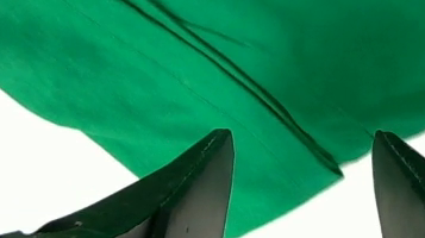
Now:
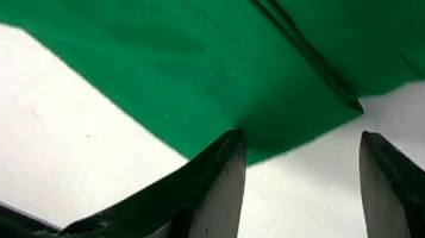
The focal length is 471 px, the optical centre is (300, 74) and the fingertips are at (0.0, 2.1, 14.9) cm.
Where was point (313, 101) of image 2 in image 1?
[304, 168]
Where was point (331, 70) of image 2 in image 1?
[318, 146]
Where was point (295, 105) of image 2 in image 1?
[292, 175]
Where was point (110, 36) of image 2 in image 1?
[151, 133]
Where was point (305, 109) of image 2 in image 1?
[299, 177]
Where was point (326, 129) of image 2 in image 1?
[315, 191]
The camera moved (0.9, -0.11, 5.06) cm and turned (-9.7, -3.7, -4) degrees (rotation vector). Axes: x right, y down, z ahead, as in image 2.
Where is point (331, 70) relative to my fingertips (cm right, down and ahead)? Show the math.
Same point in image 1: (318, 146)
Lens distortion: small
Without the rotation = (318, 146) rotated by (9.7, 3.7, 4) degrees = (346, 68)
Shift in x = 346 - 331 = 15 px
Pixels from centre = 346 - 300 = 46 px
Depth = (focal length · move right - pixels from centre · move ahead) / shift = (471 · 0.9 - 46 · 5.06) / 15 = (423.9 - 232.76) / 15 = 191.14 / 15 = 12.7 cm
Right of the camera = (x - centre x) · depth / focal length = (331 - 300) · 12.7 / 471 = 0.8 cm
Down from the camera = (y - centre y) · depth / focal length = (70 - 74) · 12.7 / 471 = -0.1 cm
From the fingertips = (right, down, depth) - fingertips = (0.8, -0.1, 12.7) - (0.0, 2.1, 14.9) = (0.8, -2.2, -2.2) cm
Between the fingers? no
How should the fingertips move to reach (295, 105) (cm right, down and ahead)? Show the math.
Same point in image 1: (292, 175)
Lens distortion: small
Without the rotation = (292, 175) rotated by (9.7, 3.7, 4) degrees = (318, 94)
Shift in x = 318 - 295 = 23 px
Pixels from centre = 318 - 300 = 18 px
Depth = (focal length · move right - pixels from centre · move ahead) / shift = (471 · 0.9 - 18 · 5.06) / 23 = (423.9 - 91.08) / 23 = 332.82 / 23 = 14.5 cm
Right of the camera = (x - centre x) · depth / focal length = (295 - 300) · 14.5 / 471 = -0.2 cm
Down from the camera = (y - centre y) · depth / focal length = (105 - 74) · 14.5 / 471 = 1.0 cm
From the fingertips = (right, down, depth) - fingertips = (-0.2, 1.0, 14.5) - (0.0, 2.1, 14.9) = (-0.2, -1.1, -0.4) cm
Between the fingers? maybe
